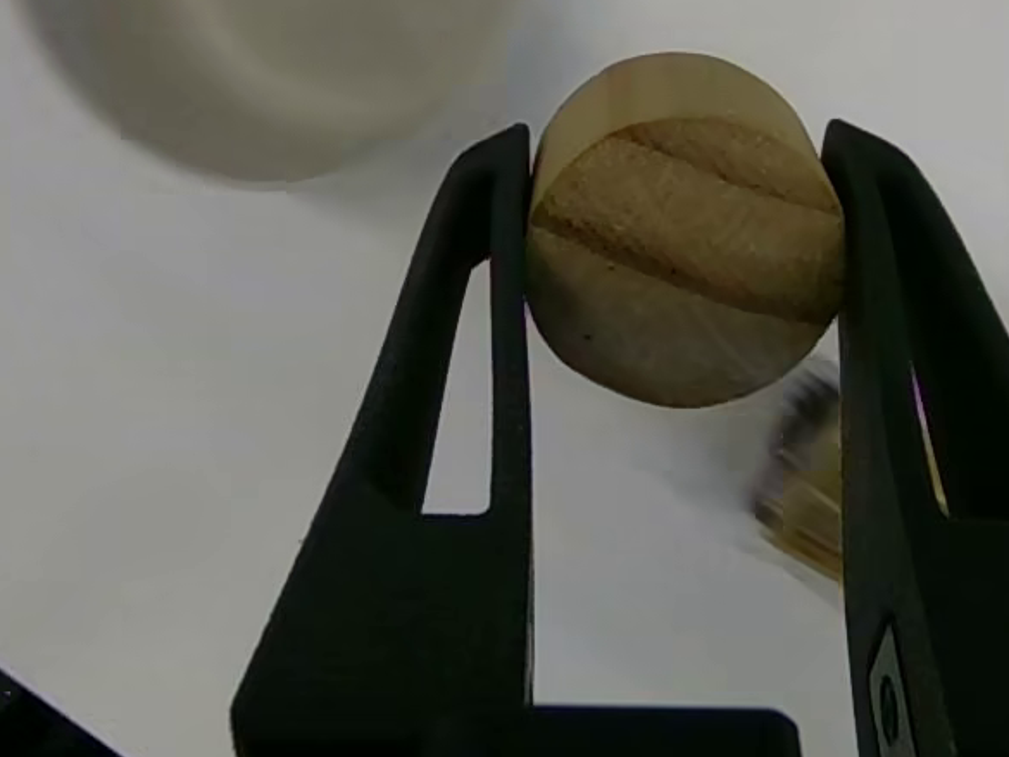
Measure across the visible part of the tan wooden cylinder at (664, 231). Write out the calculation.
True span ≈ 3.2 cm
Opposite edges: (528, 231), (842, 231)
Span in the image = 842 − 528 = 314 px
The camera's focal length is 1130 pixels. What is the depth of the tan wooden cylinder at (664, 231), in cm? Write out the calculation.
Depth = focal length × true span ÷ span in the image = 1130 × 3.2 ÷ 314 = 11.5 cm
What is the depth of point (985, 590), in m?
0.080
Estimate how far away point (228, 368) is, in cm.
30.0
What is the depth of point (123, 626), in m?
0.312
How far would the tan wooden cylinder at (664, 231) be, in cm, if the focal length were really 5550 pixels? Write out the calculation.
Depth = focal length × true span ÷ span in the image = 5550 × 3.2 ÷ 314 = 56.6 cm
